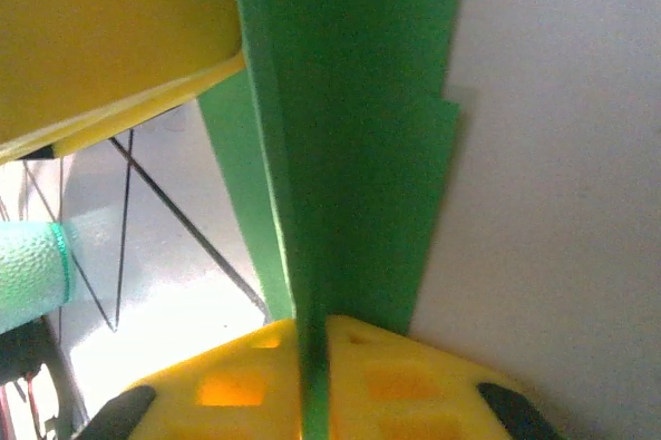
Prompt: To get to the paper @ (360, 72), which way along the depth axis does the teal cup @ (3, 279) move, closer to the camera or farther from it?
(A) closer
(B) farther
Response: A

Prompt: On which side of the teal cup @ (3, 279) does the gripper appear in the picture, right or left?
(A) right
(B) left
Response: A

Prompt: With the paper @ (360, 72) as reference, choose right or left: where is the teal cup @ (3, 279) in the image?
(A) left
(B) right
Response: A

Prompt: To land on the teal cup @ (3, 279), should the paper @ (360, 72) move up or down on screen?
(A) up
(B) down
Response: B

